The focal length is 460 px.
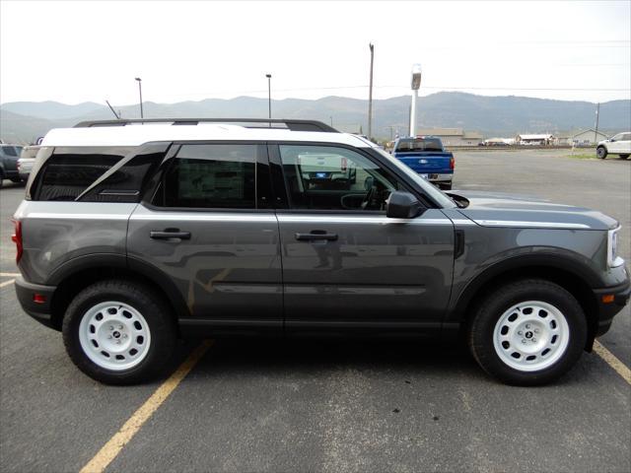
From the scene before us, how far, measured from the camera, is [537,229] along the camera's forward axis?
306 cm

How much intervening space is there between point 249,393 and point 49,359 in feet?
5.78

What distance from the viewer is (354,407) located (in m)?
2.99

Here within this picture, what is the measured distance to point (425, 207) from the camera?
3.11 metres

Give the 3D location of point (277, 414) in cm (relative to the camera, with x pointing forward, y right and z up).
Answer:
(291, -24, -112)

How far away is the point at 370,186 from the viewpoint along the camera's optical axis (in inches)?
131

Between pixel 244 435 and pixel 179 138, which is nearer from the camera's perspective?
pixel 244 435

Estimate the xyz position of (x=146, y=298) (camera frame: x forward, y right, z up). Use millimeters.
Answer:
(3197, -1166, -425)

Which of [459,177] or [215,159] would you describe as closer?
[215,159]

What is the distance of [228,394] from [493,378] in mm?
1877

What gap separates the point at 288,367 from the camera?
3533 mm

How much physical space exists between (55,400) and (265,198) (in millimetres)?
1949

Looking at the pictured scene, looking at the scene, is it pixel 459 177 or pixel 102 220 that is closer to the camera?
pixel 102 220

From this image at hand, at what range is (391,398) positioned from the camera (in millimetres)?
3094

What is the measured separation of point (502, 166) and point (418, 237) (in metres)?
27.1

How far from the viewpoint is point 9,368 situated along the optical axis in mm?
3551

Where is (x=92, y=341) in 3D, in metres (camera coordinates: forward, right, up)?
(3.30, -1.59, -0.75)

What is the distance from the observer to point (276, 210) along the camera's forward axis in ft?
10.2

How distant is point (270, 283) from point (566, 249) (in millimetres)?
1962

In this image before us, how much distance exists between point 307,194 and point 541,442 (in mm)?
2081

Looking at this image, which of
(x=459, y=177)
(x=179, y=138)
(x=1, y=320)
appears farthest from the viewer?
(x=459, y=177)

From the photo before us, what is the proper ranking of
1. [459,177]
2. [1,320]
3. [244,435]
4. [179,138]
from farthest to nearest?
[459,177] > [1,320] > [179,138] > [244,435]

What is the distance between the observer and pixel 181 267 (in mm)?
3105
